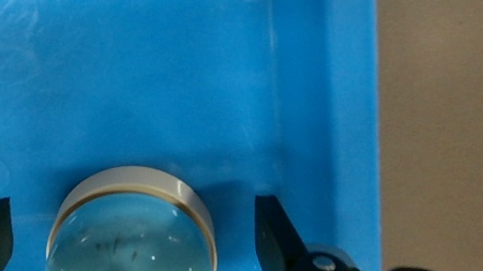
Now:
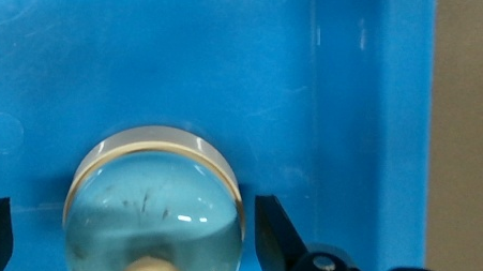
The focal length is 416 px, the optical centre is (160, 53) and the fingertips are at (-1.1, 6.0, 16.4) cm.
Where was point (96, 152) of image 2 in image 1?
[79, 190]
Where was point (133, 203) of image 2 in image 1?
[105, 246]
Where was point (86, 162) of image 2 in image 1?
[69, 198]
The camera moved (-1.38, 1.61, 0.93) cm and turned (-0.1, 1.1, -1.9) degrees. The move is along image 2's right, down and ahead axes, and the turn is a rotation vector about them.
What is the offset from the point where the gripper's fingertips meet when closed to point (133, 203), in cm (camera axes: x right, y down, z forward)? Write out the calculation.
Match in image 1: (105, 246)
Lens distortion: small
Corrected for the turn = (105, 246) rotated by (0.1, -1.1, 1.9) degrees = (91, 244)
Shift in x = 91 - 133 = -42 px
Pixels from centre = 91 - 160 = -69 px
Depth = (focal length * move right - pixels from centre * move ahead) / shift = (416 * (-1.38) - (-69) * 0.93) / (-42) = (-574.08 - (-64.17)) / (-42) = -509.91 / (-42) = 12.1 cm
Right of the camera = (x - centre x) * depth / focal length = (133 - 160) * 12.1 / 416 = -0.8 cm
Down from the camera = (y - centre y) * depth / focal length = (203 - 53) * 12.1 / 416 = 4.4 cm
From the fingertips = (right, down, depth) - fingertips = (-0.8, 4.4, 12.1) - (-1.1, 6.0, 16.4) = (0.3, -1.6, -4.3) cm
Between the fingers? no
